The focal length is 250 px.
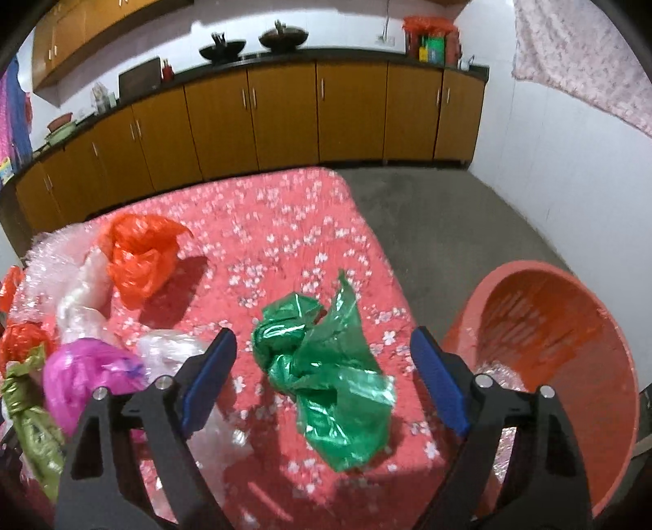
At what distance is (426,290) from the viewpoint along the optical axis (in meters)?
0.818

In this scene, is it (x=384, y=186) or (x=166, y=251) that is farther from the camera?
(x=384, y=186)

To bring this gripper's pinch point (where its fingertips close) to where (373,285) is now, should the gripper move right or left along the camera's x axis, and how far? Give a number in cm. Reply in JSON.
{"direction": "right", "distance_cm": 3.6}

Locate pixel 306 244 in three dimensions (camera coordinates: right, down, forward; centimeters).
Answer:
(-1.7, -1.9, 22.3)

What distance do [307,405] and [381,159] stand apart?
161.6 cm

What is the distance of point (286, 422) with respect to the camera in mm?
116

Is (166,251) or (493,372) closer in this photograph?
(166,251)

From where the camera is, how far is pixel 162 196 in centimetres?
32.7

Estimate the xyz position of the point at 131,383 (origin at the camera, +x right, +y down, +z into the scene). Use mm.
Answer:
(-100, 61, 89)

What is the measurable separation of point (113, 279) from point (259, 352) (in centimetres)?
13.6

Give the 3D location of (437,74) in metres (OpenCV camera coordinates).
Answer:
(0.686, -1.167, 1.072)

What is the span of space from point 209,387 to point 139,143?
1.715 meters

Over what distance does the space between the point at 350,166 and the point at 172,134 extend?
1.171m

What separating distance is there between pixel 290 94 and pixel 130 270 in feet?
4.500

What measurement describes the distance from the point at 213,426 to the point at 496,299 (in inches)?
9.49

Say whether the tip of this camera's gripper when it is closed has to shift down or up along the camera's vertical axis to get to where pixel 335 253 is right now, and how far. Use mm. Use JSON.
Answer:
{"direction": "up", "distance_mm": 47}

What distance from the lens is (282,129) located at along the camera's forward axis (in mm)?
1270

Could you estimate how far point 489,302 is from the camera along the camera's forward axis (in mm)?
173

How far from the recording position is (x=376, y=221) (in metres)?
1.116

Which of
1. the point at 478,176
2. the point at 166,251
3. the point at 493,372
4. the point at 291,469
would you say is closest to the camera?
the point at 291,469

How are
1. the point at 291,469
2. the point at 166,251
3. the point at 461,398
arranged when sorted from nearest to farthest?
the point at 461,398
the point at 291,469
the point at 166,251

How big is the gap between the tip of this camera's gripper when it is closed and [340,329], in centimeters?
3.8

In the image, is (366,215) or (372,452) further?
(366,215)

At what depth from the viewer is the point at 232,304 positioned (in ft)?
0.580

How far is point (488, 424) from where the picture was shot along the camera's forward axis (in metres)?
0.049

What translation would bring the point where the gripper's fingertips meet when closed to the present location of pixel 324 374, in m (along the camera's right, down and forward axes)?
(-0.001, 0.007, -0.035)

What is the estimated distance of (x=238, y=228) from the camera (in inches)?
9.69
